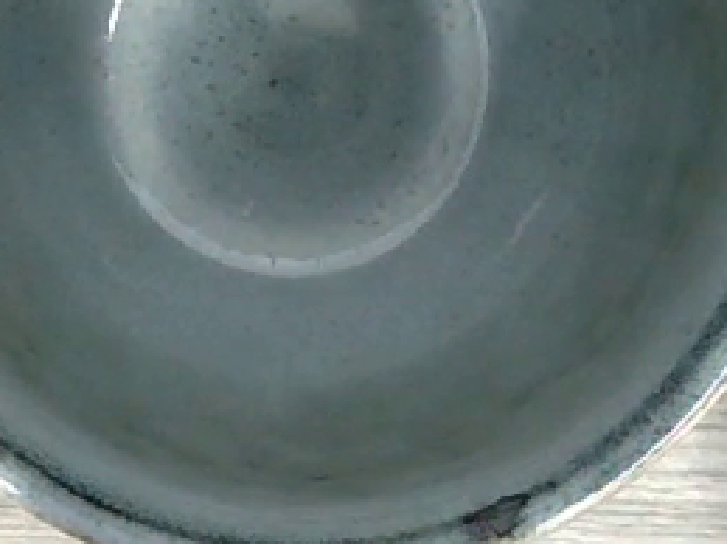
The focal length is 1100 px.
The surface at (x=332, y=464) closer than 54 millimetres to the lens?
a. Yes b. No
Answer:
b
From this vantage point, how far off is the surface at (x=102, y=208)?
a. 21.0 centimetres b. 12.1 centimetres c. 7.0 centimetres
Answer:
b
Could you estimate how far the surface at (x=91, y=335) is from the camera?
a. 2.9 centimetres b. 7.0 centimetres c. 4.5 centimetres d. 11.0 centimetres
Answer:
d
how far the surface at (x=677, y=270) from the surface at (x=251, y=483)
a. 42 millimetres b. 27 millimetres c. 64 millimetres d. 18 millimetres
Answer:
a
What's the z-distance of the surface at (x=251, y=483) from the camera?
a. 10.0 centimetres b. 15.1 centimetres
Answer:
a
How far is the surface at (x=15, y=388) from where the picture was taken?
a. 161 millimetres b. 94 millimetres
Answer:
b
